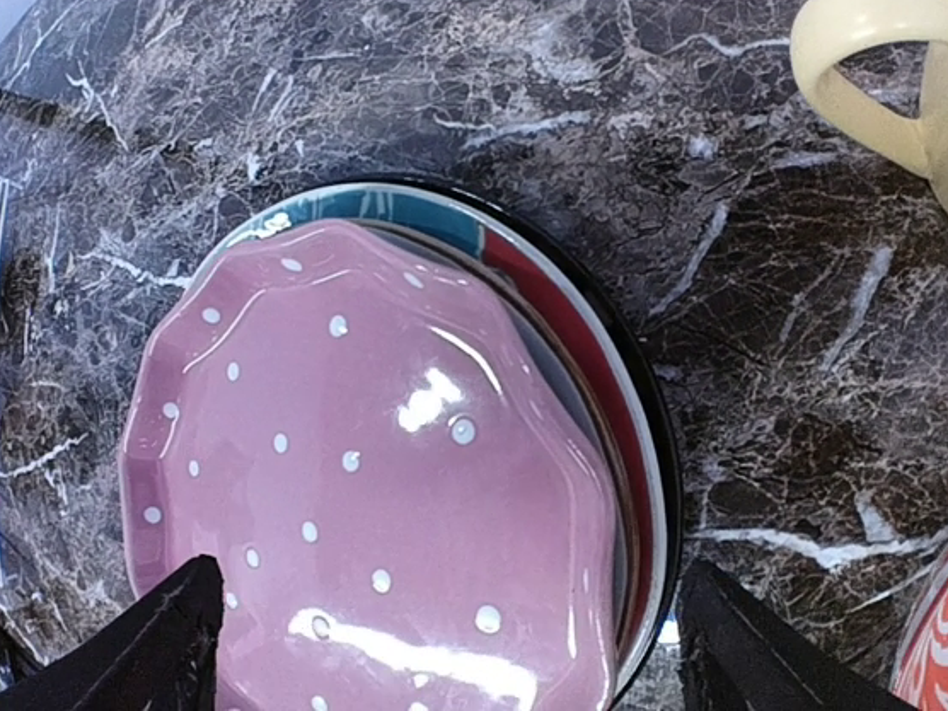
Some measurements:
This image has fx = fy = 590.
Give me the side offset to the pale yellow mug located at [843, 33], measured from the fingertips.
right: 6.4 centimetres
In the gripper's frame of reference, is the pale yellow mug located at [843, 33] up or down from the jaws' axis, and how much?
up: 9.5 centimetres
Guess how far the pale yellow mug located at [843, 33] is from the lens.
approximately 7.4 centimetres
